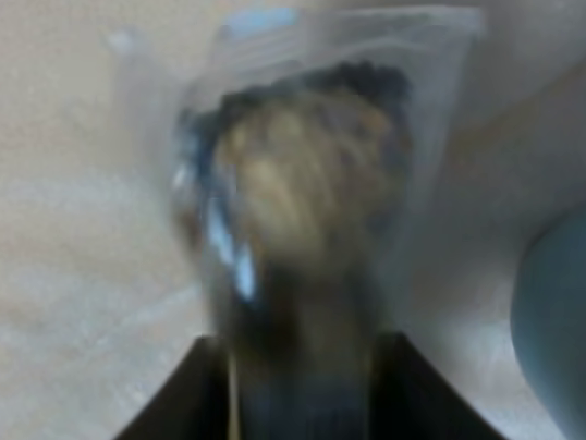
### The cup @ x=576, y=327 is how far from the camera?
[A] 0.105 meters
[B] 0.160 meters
[B] 0.160 meters

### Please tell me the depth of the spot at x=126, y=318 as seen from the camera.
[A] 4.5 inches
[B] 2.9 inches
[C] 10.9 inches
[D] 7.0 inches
[D] 7.0 inches

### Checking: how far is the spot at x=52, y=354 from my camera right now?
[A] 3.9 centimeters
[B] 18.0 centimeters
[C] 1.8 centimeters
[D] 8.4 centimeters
[B] 18.0 centimeters

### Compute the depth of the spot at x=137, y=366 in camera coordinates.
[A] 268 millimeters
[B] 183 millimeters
[B] 183 millimeters

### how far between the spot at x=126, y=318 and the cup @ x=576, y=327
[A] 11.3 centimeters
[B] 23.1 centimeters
[A] 11.3 centimeters

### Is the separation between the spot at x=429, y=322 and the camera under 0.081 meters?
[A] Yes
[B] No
[B] No

